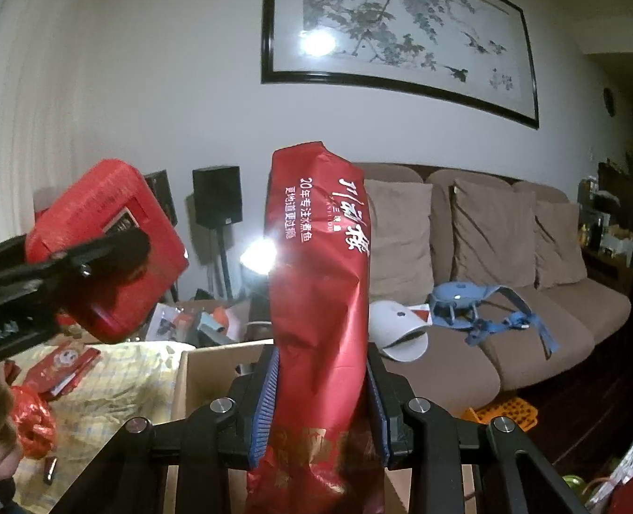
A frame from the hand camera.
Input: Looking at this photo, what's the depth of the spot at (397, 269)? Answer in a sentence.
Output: It's about 38.7 inches away.
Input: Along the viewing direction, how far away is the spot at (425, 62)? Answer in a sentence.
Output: The spot at (425, 62) sits about 44.1 inches away.
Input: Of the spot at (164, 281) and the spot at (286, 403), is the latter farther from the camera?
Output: nope
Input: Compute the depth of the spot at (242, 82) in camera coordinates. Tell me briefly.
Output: Close to 41.1 inches.
